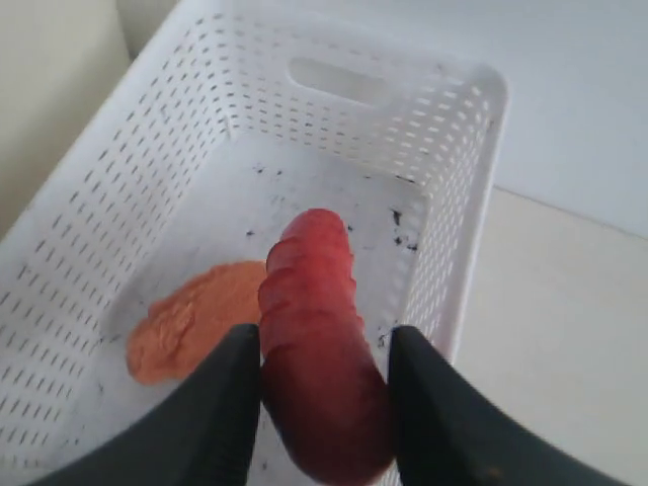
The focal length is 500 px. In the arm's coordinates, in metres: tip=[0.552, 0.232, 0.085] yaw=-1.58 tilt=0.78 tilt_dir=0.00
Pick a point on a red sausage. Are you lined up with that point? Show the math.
Red sausage: at (311, 294)
Where the gripper would land if lowered vertically: (328, 363)
Offset right in the picture ≈ -0.004 m
Offset up in the picture ≈ 0.014 m
Picture right, in the arm's axes = (cos(yaw), sin(yaw)) = (cos(-1.58), sin(-1.58)) = (-0.009, -1.000)
Picture up, in the arm's axes = (-sin(yaw), cos(yaw)) = (1.000, -0.009)
Move = offset right × picture right + offset up × picture up = -0.004 × (-0.009, -1.000) + 0.014 × (1.000, -0.009) = (0.014, 0.004) m
New position = tip + move = (0.552, 0.232) + (0.014, 0.004) = (0.566, 0.236) m
Distance to move = √(0.014² + 0.004²) = 0.015 m
Lined up (within 0.02 m)? 0.015 < 0.02, so yes
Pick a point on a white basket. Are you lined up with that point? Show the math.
White basket: at (467, 141)
Where the gripper would land if lowered vertically: (328, 363)
Offset right in the picture ≈ 0.063 m
Offset up in the picture ≈ 0.106 m
Picture right, in the arm's axes = (cos(yaw), sin(yaw)) = (cos(-1.58), sin(-1.58)) = (-0.009, -1.000)
Picture up, in the arm's axes = (-sin(yaw), cos(yaw)) = (1.000, -0.009)
Move = offset right × picture right + offset up × picture up = 0.063 × (-0.009, -1.000) + 0.106 × (1.000, -0.009) = (0.105, -0.064) m
New position = tip + move = (0.552, 0.232) + (0.105, -0.064) = (0.657, 0.168) m
Distance to move = √(0.105² + (-0.064)²) = 0.123 m
Lined up (within 0.02 m)? 0.123 ≥ 0.02, so no
